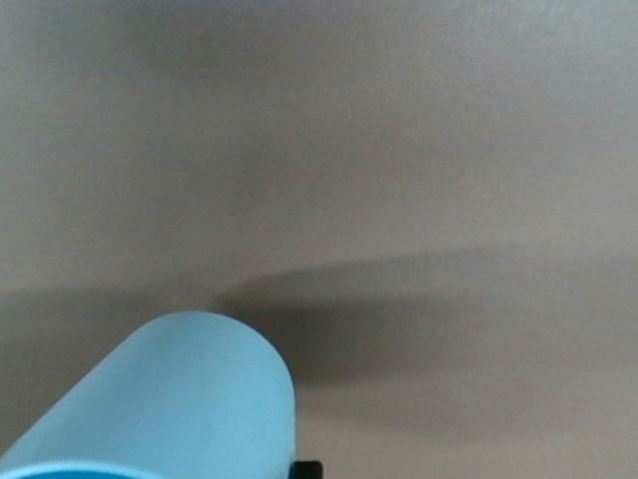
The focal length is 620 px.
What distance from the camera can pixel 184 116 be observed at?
18.3cm

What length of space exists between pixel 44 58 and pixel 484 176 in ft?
0.431

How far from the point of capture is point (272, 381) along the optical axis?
178 millimetres

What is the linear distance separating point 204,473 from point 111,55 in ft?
0.387

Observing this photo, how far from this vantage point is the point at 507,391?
215mm

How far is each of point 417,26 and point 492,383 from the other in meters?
0.121

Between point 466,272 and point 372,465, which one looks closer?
point 466,272

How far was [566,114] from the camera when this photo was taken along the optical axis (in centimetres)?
17.6

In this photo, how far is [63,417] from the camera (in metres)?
0.137

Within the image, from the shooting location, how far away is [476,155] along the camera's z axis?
183 mm

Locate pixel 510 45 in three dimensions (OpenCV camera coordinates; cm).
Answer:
(5.2, -5.3, 17.0)

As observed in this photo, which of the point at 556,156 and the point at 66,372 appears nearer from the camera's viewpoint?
the point at 556,156

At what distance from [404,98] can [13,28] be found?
0.111 meters

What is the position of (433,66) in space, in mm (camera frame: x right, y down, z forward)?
(32, -48, 174)

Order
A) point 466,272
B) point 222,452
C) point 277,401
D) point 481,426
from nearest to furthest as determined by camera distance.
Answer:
point 222,452
point 277,401
point 466,272
point 481,426

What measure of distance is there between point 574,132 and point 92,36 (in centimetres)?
13.9

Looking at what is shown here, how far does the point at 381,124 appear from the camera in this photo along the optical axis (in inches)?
7.12

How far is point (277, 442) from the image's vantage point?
0.505 feet

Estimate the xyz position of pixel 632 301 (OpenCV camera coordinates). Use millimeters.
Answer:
(101, 20, 198)

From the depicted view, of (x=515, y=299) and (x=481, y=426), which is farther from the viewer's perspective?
(x=481, y=426)

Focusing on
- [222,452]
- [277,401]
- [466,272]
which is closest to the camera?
[222,452]

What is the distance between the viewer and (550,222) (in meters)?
0.189

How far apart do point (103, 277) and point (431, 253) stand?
0.352 feet
